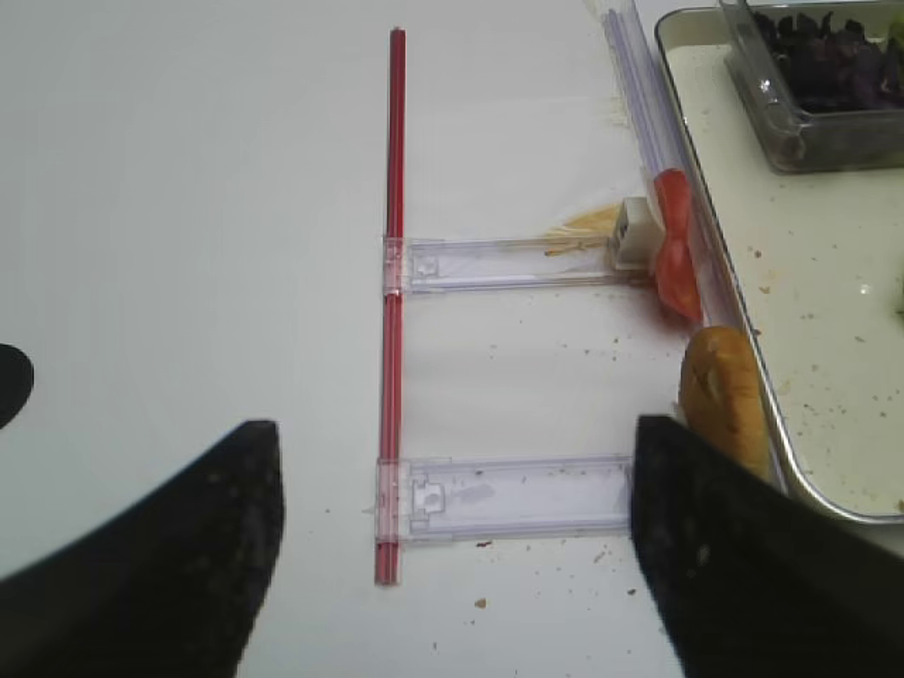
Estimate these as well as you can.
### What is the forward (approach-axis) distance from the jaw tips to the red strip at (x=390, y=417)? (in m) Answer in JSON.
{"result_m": 0.209}

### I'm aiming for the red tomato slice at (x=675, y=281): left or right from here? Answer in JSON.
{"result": "right"}

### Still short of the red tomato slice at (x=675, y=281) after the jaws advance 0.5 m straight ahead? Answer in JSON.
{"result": false}

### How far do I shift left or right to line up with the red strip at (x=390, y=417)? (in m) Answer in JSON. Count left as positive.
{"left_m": 0.031}

